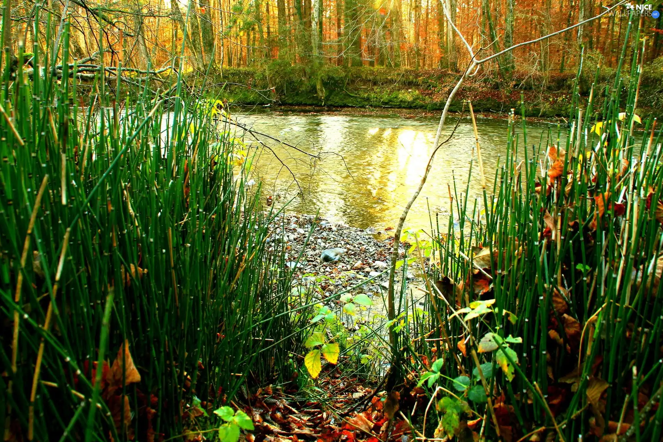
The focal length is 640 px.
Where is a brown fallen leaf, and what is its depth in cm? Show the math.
Position in the image: (121, 372)
Endpoints: (111, 393), (128, 340)
Size in the image = sqrt((128 - 111)^2 + (393 - 340)^2) = 56 px
Physical size: about 10.0 cm
Depth = focal length * physical size / size in the image = 640 * 10.0 / 56 = 114.3 cm
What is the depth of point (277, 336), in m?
1.612
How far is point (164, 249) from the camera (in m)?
1.237
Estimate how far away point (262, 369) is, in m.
1.568
